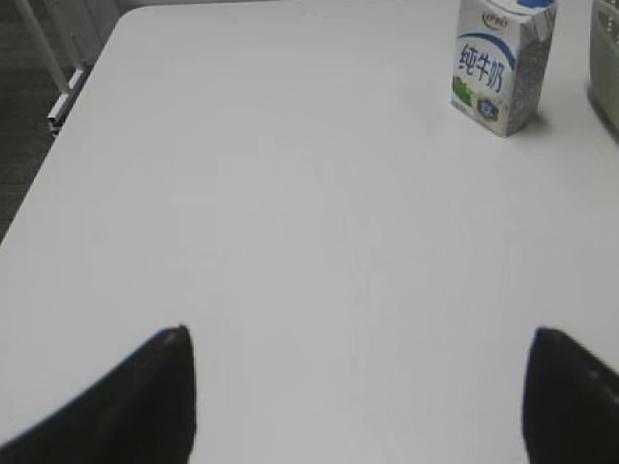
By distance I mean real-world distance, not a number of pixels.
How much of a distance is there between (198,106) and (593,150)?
321mm

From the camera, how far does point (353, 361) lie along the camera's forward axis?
0.374 m

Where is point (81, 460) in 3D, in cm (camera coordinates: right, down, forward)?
(-2.7, 2.7, 7.9)

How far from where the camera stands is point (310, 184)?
47.5cm

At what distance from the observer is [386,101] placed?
53.4cm

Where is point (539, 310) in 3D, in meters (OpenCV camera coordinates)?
(0.138, 0.047, 0.383)

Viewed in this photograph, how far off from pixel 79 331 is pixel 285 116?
0.764ft

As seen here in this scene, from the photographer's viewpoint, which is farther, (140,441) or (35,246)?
(35,246)

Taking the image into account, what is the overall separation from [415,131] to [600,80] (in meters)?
0.143

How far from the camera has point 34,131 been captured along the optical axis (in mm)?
1625

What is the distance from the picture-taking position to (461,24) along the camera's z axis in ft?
1.552

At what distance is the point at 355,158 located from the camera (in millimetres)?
490

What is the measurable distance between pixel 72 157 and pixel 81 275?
12.7cm

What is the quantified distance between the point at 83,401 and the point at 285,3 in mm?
622

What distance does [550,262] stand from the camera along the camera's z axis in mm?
406

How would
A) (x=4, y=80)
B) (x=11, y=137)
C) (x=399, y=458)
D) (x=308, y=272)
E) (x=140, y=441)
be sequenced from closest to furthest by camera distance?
(x=140, y=441) < (x=399, y=458) < (x=308, y=272) < (x=11, y=137) < (x=4, y=80)

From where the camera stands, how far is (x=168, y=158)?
1.676 ft

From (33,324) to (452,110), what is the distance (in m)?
0.343

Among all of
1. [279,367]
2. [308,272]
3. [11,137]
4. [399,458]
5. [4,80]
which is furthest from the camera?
[4,80]

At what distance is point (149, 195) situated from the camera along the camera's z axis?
484mm

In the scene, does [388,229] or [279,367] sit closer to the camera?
[279,367]

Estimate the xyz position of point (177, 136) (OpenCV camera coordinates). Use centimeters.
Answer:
(-10.7, -7.8, 52.8)

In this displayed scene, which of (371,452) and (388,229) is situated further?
(388,229)
